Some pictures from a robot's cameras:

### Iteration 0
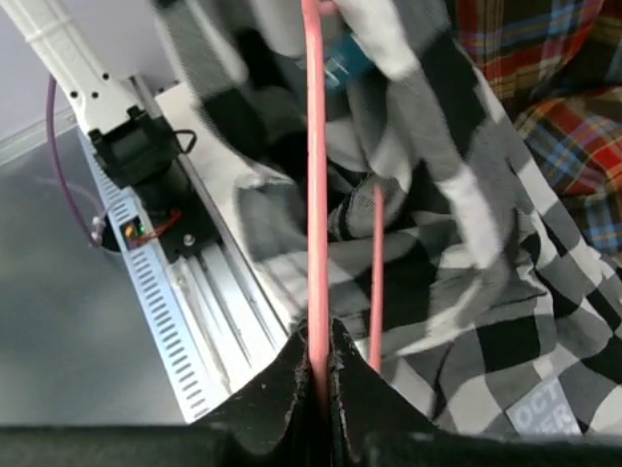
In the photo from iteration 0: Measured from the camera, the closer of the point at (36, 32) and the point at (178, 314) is the point at (36, 32).
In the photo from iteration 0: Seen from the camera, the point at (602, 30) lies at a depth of 50.4 cm.

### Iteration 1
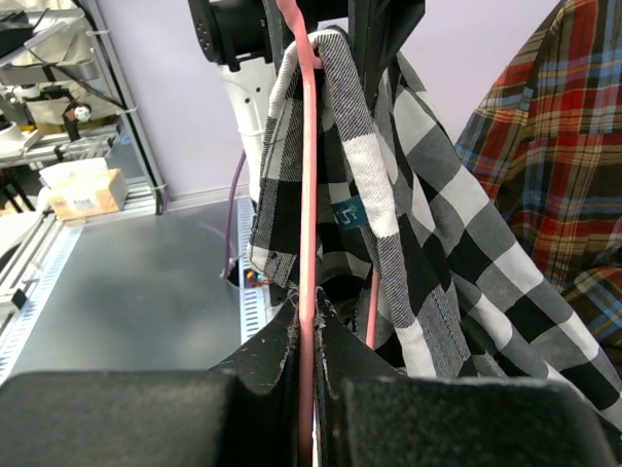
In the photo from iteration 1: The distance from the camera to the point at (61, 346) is 60.7 cm.
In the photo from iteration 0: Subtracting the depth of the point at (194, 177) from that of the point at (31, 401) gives -13.8 cm.

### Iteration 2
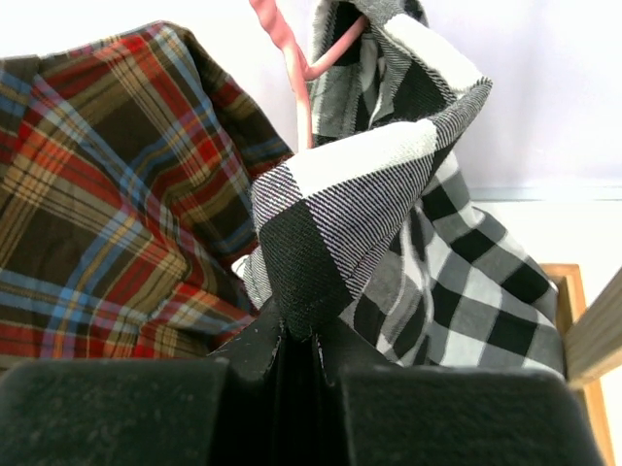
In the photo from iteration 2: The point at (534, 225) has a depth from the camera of 54.7 cm.
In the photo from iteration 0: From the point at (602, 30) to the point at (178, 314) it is 53.0 cm.
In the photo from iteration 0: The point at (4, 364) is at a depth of 60.4 cm.
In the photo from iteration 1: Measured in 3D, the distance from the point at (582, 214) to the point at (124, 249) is 76.3 cm.
